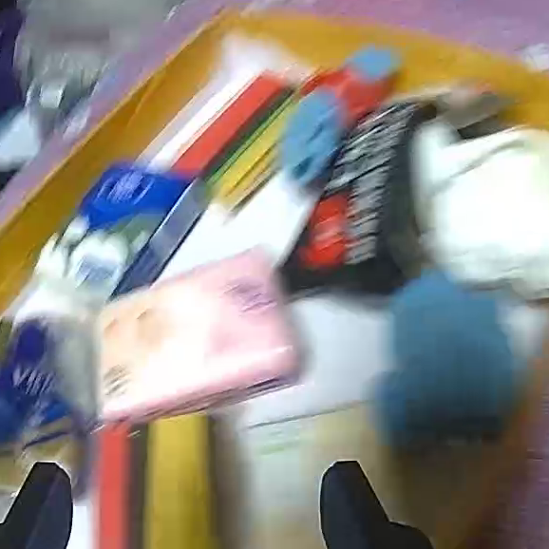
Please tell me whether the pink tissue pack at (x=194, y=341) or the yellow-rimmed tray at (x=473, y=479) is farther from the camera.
It would be the pink tissue pack.

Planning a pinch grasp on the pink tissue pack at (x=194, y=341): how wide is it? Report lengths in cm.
Around 7.1 cm, I'd say.

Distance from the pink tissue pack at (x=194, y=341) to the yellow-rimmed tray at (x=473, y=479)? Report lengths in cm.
Close to 10.7 cm.

